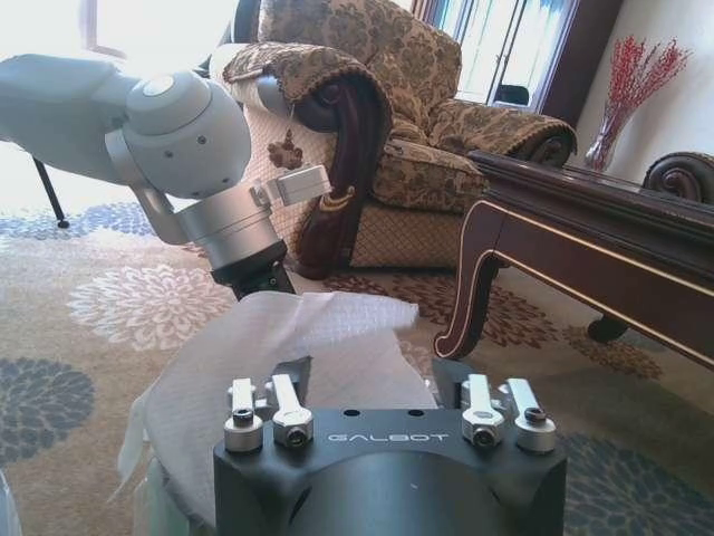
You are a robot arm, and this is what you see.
how far past the spot at column 627, row 424 is the spot at column 587, row 327, depth-wise
(in metres)
0.56 m
Going by depth from the camera, is the spot at column 565, row 373 the nearer one relative to the spot at column 595, row 198? Return a boolean.
false
how far apart the spot at column 565, row 373 and the spot at column 112, row 456
(in metres)
1.11 m
What's the camera's distance to the spot at column 628, row 96? (in metres)
2.61 m
